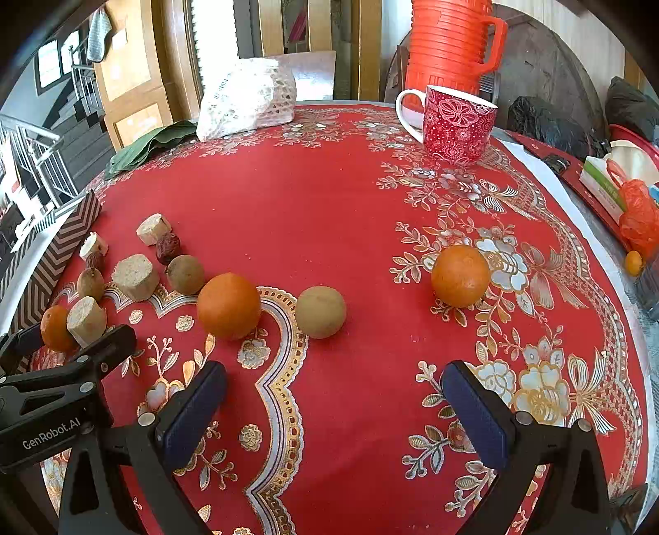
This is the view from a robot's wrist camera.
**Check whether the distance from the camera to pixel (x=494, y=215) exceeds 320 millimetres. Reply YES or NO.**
NO.

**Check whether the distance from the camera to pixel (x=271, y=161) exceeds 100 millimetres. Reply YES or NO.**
YES.

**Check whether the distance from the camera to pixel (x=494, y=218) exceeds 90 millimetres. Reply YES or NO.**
YES.

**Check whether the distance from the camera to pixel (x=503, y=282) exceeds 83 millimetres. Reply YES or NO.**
YES.

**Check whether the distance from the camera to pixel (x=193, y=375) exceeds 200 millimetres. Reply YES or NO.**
NO.

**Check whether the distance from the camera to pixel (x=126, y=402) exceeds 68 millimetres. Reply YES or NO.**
YES.

